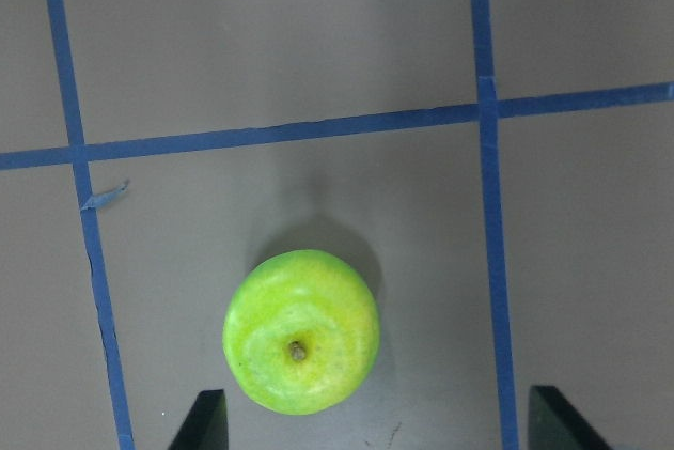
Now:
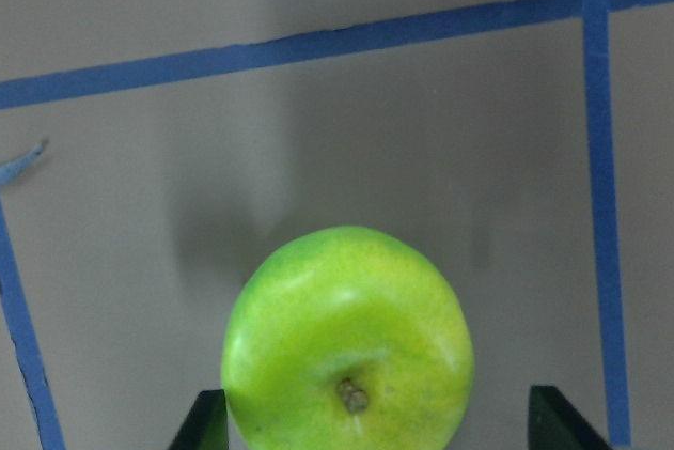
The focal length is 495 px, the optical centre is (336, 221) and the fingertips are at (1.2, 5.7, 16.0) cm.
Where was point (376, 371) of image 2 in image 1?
[311, 337]
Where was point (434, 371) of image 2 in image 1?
[343, 340]
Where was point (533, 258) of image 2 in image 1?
[445, 280]
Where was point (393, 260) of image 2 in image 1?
[326, 272]
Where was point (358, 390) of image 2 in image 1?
[300, 347]
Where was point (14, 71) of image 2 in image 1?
[112, 137]
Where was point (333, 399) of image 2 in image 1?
[285, 351]
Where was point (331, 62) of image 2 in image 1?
[309, 142]
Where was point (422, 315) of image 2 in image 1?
[339, 306]
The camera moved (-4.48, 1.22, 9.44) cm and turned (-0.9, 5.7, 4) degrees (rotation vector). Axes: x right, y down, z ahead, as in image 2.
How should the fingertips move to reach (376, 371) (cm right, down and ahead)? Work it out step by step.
Match in image 1: (311, 337)
Lens distortion: small
Without the rotation = (311, 337) rotated by (0.9, -5.7, -4) degrees = (269, 333)
Disparity in x = 269 - 376 = -107 px
Pixels from centre = 269 - 336 = -67 px
Depth = (focal length × move right - pixels from centre × move ahead) / disparity = (495 × (-4.48) - (-67) × 9.44) / (-107) = (-2217.6 - (-632.48)) / (-107) = -1585.12 / (-107) = 14.8 cm
Right of the camera = (x - centre x) × depth / focal length = (376 - 336) × 14.8 / 495 = 1.2 cm
Down from the camera = (y - centre y) × depth / focal length = (371 - 221) × 14.8 / 495 = 4.5 cm
Offset = (right, down, depth) - fingertips = (1.2, 4.5, 14.8) - (1.2, 5.7, 16.0) = (0.0, -1.2, -1.2) cm
Would closing now pinch that exact spot? maybe
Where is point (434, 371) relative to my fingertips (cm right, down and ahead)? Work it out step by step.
Match in image 1: (343, 340)
Lens distortion: small
Without the rotation = (343, 340) rotated by (0.9, -5.7, -4) degrees = (302, 333)
Disparity in x = 302 - 434 = -132 px
Pixels from centre = 302 - 336 = -34 px
Depth = (focal length × move right - pixels from centre × move ahead) / disparity = (495 × (-4.48) - (-34) × 9.44) / (-132) = (-2217.6 - (-320.96)) / (-132) = -1896.64 / (-132) = 14.4 cm
Right of the camera = (x - centre x) × depth / focal length = (434 - 336) × 14.4 / 495 = 2.9 cm
Down from the camera = (y - centre y) × depth / focal length = (371 - 221) × 14.4 / 495 = 4.4 cm
Offset = (right, down, depth) - fingertips = (2.9, 4.4, 14.4) - (1.2, 5.7, 16.0) = (1.7, -1.3, -1.6) cm
Would closing now pinch that exact spot? maybe
